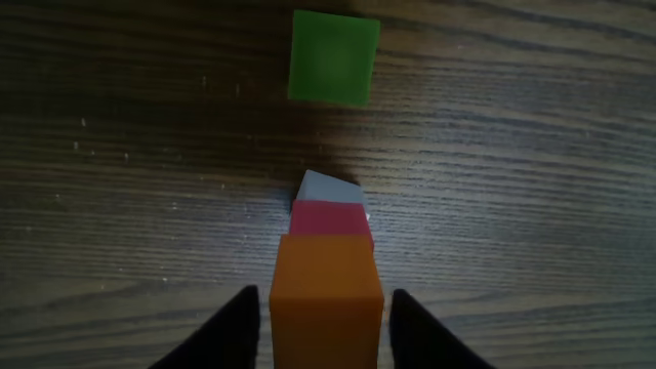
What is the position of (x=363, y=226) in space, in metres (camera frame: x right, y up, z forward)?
(0.014, -0.013, 0.109)

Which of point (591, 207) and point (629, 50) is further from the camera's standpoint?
point (591, 207)

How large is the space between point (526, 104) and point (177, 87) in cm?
13.9

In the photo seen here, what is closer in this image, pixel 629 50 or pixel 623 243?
pixel 629 50

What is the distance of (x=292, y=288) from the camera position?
78mm

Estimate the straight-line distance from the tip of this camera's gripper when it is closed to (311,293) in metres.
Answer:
0.022

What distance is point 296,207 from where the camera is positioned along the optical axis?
0.116 m

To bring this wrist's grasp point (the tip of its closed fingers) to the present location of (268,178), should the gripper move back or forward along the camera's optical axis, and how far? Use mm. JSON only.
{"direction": "forward", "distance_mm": 48}

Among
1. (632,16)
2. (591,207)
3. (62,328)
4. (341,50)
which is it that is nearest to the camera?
(341,50)

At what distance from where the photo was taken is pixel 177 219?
151mm

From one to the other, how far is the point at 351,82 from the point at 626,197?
0.146m

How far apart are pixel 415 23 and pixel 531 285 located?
0.466 ft

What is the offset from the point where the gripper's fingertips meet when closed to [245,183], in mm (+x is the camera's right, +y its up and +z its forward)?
(-33, 36, 48)

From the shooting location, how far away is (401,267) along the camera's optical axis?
6.44 inches

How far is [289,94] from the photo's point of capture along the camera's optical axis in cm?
10.4

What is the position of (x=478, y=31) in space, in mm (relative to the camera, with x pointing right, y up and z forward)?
(59, 58, 123)

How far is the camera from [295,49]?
9.9 cm

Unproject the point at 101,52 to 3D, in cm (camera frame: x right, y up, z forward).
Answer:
(-8.2, 5.0, 12.3)

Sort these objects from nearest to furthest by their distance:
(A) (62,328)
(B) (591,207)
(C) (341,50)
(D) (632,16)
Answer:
(C) (341,50), (D) (632,16), (B) (591,207), (A) (62,328)

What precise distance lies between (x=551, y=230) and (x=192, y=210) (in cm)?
16.9

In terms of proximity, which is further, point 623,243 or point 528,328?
point 528,328

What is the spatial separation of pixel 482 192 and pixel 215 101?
0.397ft

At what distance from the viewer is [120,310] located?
0.171 m

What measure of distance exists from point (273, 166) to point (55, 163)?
0.092 m

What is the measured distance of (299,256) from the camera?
0.088 m

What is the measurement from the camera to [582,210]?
0.505 feet

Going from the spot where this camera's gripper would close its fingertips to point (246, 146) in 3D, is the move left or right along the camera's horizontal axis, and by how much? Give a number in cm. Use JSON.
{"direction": "left", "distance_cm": 3.1}
